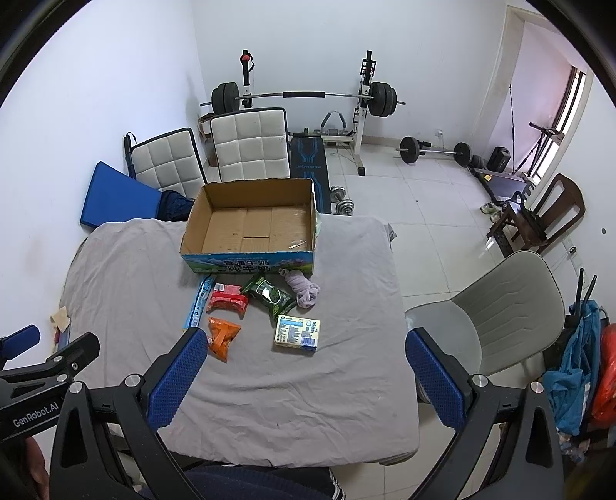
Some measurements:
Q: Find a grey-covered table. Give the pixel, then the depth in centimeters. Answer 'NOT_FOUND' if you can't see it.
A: (127, 277), 66 cm
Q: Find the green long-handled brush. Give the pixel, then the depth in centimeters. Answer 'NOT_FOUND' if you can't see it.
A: NOT_FOUND
